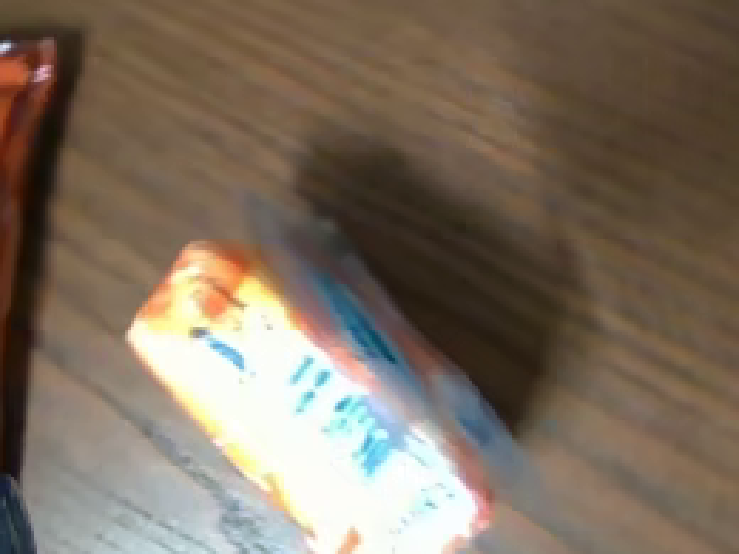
Query: Looking at this picture, how long is the orange packet near (339, 413)? Give it in mm.
Result: 71 mm
Query: Work out how far the orange packet near (339, 413) is from the camera's viewpoint. Give it in mm.
Result: 159 mm
